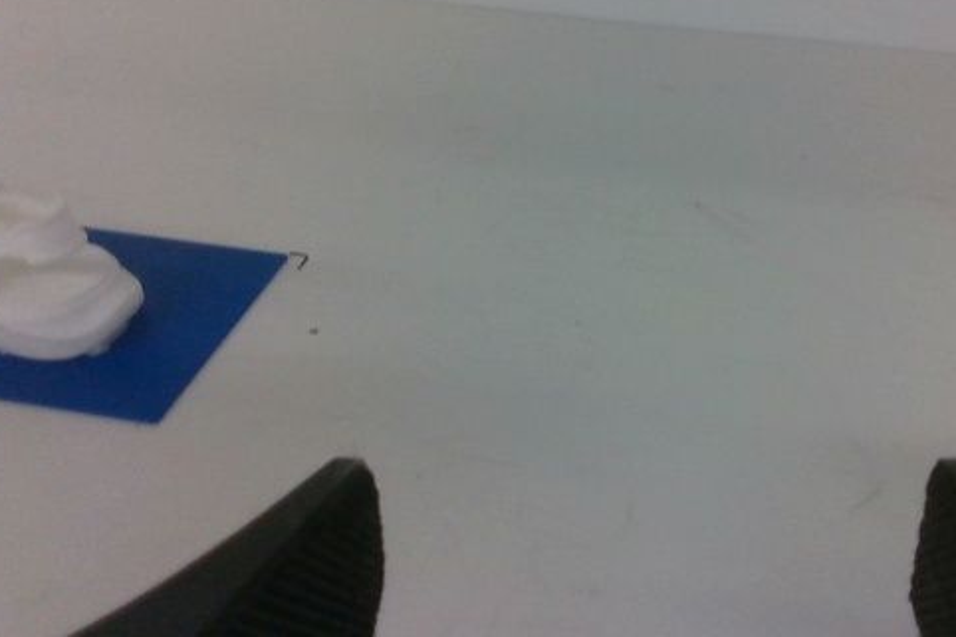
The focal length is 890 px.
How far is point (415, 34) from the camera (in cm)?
61.4
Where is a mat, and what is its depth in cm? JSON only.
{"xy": [171, 320], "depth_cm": 35.7}
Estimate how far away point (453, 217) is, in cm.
42.6
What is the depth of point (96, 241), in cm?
39.7
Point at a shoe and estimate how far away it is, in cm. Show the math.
Location: (44, 288)
Edges: (49, 265), (63, 357)
Apparent size = sqrt((63 - 49)^2 + (357 - 265)^2) = 93 px
Physical size ≈ 3.4 cm
Depth = focal length * physical size / apparent size = 890 * 3.4 / 93 = 32.5 cm
